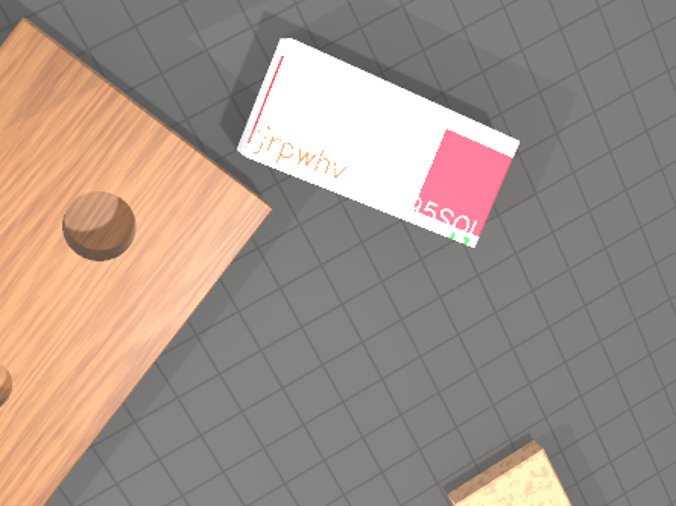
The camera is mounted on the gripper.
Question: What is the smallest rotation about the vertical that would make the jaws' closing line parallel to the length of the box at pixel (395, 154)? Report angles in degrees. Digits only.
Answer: 22

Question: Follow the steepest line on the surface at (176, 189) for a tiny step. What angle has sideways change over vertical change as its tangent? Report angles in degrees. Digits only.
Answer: 90

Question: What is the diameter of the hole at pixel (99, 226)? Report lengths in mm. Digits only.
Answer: 22

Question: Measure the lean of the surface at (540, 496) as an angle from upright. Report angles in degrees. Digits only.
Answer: 90

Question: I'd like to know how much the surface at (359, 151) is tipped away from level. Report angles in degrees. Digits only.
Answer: 0

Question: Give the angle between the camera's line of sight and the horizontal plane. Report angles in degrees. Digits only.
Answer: 73

